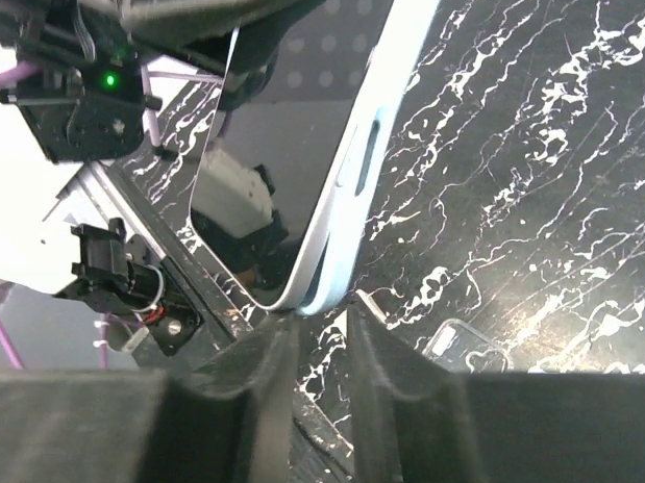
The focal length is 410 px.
farther from viewpoint the spot at (53, 191) vs the spot at (192, 163) = the spot at (53, 191)
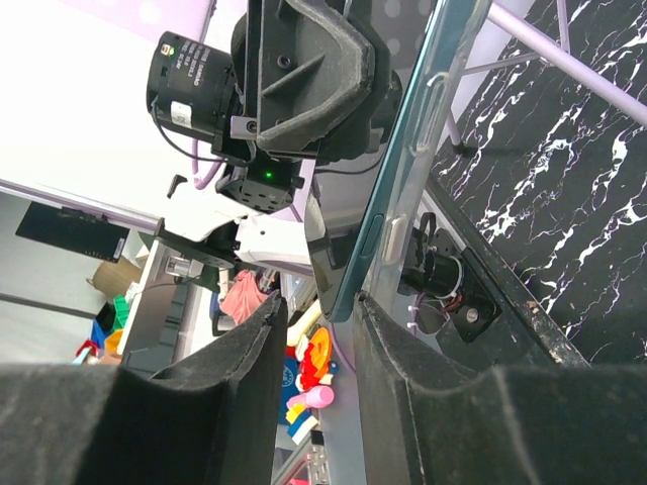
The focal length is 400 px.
farther from viewpoint the spot at (464, 321) vs the spot at (579, 332) = the spot at (464, 321)
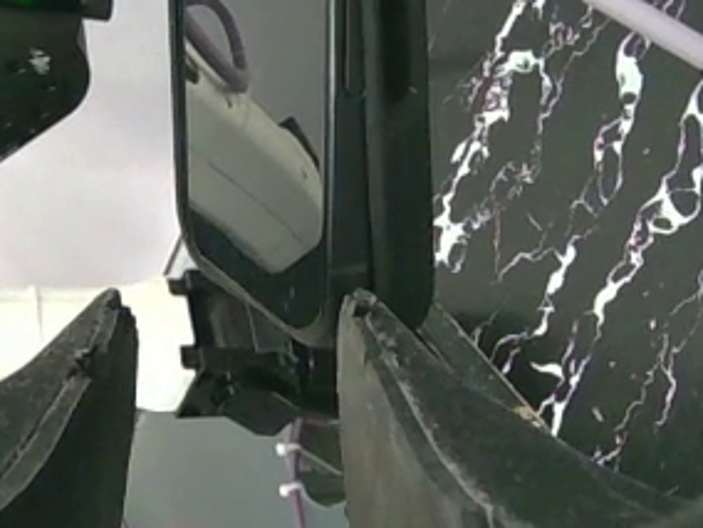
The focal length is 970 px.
farther from viewpoint the spot at (16, 197) vs the spot at (637, 142) = the spot at (16, 197)
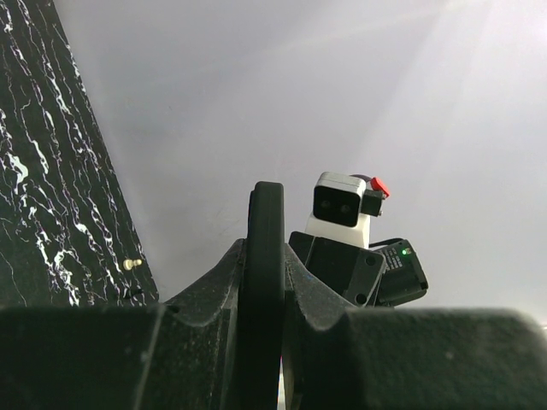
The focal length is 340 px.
farther from viewpoint the spot at (264, 50) vs the spot at (220, 276) = the spot at (264, 50)
